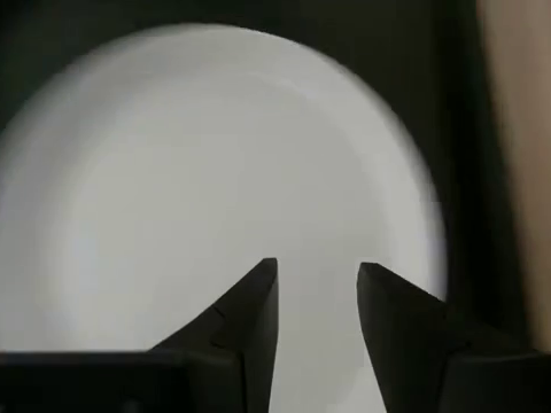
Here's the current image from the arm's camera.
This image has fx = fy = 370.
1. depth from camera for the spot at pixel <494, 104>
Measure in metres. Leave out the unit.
0.186
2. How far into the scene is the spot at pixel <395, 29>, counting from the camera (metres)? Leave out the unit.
0.223
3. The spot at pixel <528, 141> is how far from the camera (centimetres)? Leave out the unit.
19.9
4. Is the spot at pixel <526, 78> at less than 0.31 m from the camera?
Yep
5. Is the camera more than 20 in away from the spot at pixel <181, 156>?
Nope
